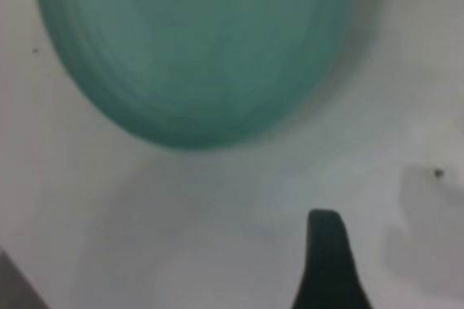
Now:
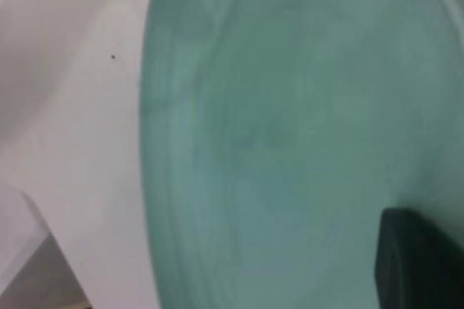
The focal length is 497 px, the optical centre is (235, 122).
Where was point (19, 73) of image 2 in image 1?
out of view
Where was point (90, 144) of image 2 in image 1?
[18, 141]
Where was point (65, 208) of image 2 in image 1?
[1, 212]
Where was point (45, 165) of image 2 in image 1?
out of view
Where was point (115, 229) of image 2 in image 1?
[56, 225]
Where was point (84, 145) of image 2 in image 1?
[12, 143]
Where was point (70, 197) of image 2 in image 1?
[4, 200]
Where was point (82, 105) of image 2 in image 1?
[3, 102]
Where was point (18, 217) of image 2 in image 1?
out of view
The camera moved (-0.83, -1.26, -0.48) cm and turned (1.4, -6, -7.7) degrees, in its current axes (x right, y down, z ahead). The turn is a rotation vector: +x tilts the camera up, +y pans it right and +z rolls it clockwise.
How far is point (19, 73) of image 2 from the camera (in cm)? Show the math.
Match in image 1: out of view, so can't triangulate
Estimated depth ~ 43.7 cm
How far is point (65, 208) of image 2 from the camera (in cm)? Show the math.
Match in image 1: (1, 212)
Lens distortion: small
With the camera's turn undone = (1, 212) rotated by (-1.4, 6, 7.7) degrees = (51, 193)
Disparity in y = 193 - 208 = -15 px
Pixels from centre = 193 - 122 = 71 px
Depth = (focal length * move down - pixels from centre * move ahead) / disparity = (497 * (-1.26) - 71 * (-0.48)) / (-15) = (-626.22 - (-34.08)) / (-15) = -592.14 / (-15) = 39.5 cm
